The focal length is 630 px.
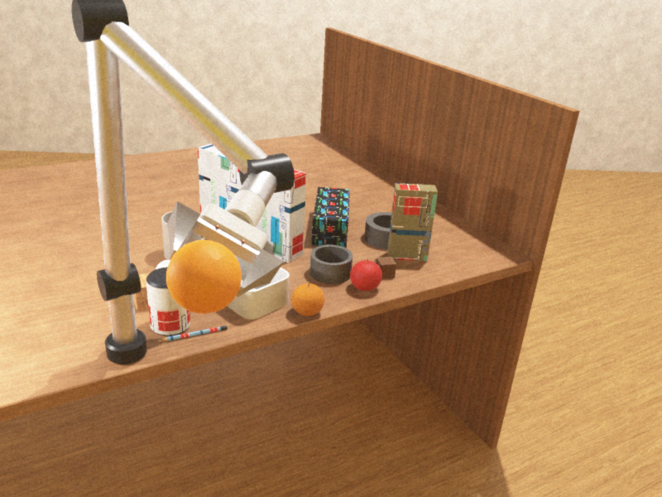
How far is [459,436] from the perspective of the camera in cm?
183.6

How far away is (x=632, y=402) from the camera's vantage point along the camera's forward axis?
6.623 ft

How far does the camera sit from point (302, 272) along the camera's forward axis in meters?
1.401

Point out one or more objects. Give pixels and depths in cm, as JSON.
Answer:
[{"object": "block", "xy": [386, 267], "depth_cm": 138.8}, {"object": "box", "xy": [331, 217], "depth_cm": 149.8}, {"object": "can", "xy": [165, 306], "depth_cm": 113.3}]

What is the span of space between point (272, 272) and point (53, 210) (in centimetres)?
109.6

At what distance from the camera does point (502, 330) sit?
1.664 metres

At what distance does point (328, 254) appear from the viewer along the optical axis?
56.17 inches

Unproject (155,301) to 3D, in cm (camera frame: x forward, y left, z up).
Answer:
(113.0, 31.5, -9.5)

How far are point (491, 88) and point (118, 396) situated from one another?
138.3 cm

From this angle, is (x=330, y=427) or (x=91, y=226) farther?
(x=330, y=427)

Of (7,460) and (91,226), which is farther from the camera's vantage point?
(7,460)

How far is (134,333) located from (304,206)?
493mm

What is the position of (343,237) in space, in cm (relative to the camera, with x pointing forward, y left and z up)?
(150.5, -3.1, 2.7)

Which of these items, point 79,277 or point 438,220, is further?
point 438,220

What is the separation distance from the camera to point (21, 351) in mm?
1102

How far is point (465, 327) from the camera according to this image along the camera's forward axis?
1798 millimetres

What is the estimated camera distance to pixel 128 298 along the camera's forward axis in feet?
3.437

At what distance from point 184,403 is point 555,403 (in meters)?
1.159
